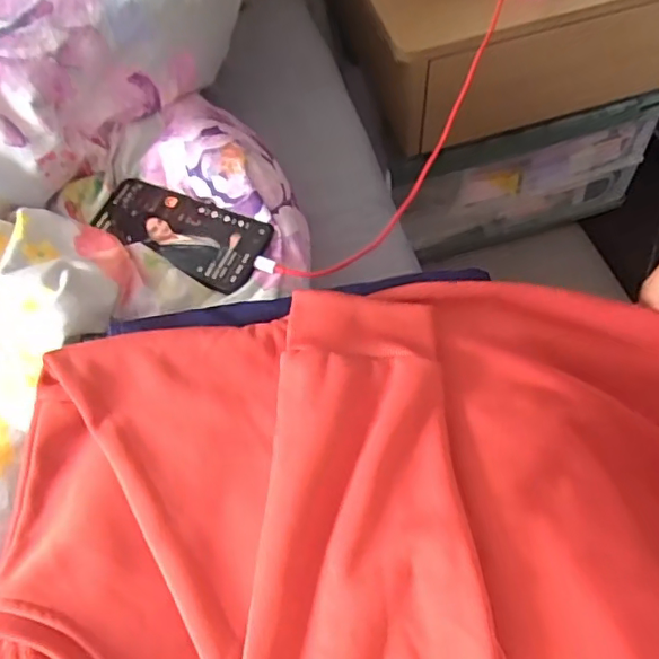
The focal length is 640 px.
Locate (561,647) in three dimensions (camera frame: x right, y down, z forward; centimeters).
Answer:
(12.9, 17.7, 35.7)

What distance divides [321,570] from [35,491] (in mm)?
210

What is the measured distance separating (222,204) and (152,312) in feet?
0.426

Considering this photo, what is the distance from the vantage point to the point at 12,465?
0.456 metres

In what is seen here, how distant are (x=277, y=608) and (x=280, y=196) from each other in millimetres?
377

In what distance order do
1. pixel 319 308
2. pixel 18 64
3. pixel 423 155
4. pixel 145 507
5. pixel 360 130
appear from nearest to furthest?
pixel 145 507
pixel 319 308
pixel 18 64
pixel 360 130
pixel 423 155

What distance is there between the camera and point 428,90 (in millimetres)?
836

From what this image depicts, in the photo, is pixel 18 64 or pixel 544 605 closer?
pixel 544 605

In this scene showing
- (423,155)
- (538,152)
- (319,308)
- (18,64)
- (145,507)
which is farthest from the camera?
(538,152)

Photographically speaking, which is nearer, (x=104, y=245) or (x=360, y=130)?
(x=104, y=245)

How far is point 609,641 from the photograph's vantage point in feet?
1.180

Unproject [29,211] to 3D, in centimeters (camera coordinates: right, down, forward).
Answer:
(-25.2, -9.9, 53.9)

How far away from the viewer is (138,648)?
0.379 metres

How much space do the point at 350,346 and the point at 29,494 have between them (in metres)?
0.243

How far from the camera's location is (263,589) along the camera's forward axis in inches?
14.94

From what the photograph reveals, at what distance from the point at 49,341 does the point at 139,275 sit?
0.106 m

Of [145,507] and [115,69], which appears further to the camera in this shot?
[115,69]

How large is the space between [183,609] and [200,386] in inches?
5.67

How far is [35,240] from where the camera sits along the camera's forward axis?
0.530 m

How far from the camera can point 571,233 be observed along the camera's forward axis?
1.224 m

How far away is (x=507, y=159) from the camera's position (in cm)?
101.3

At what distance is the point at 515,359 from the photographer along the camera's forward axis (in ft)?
1.548

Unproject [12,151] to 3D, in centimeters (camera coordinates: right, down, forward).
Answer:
(-26.8, -15.1, 54.3)
